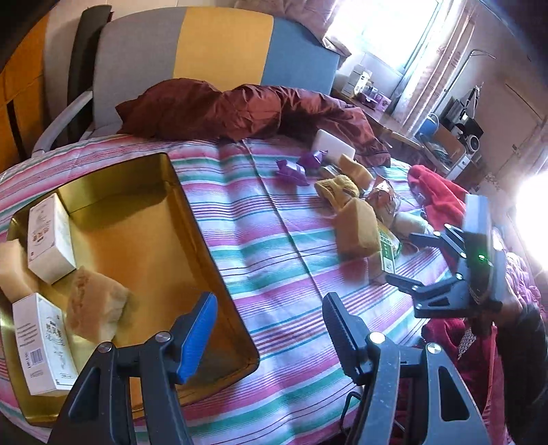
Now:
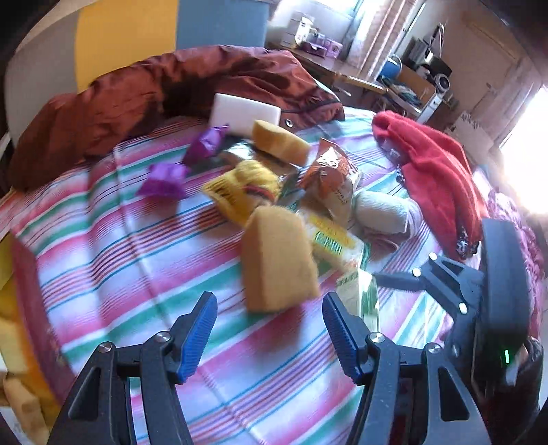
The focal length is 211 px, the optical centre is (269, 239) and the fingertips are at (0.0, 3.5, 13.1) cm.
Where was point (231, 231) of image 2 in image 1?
[327, 213]
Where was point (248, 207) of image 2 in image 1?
[344, 199]
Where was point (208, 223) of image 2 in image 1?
[314, 204]
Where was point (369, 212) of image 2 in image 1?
[403, 223]
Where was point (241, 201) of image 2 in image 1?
[340, 195]
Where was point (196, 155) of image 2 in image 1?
[308, 163]
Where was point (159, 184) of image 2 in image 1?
[292, 172]
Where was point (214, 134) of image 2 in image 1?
[320, 154]
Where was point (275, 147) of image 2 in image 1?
[355, 173]
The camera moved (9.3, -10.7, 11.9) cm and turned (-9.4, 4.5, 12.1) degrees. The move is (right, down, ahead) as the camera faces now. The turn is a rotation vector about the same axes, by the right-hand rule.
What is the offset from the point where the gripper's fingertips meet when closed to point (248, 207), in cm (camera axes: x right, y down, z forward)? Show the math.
Match in image 1: (344, 199)
Lens distortion: too large to triangulate
Depth ≈ 19.2 cm
Right of the camera = (x - centre x) × depth / focal length = (248 - 269) × 19.2 / 211 = -1.9 cm
Down from the camera = (y - centre y) × depth / focal length = (207 - 239) × 19.2 / 211 = -2.9 cm
From the fingertips = (right, down, depth) - fingertips = (-1.9, -2.9, 19.2) - (0.0, 3.5, 13.1) = (-1.9, -6.4, 6.1) cm
If I closed now, would that point be between the fingertips? no
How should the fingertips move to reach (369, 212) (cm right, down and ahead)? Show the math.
Match in image 1: (403, 223)
Lens distortion: too large to triangulate
Depth ≈ 23.4 cm
Right of the camera ≈ 12.2 cm
Down from the camera ≈ -3.3 cm
From the fingertips = (right, down, depth) - fingertips = (12.2, -3.3, 23.4) - (0.0, 3.5, 13.1) = (12.2, -6.8, 10.3) cm
If I closed now, would that point be between the fingertips? no
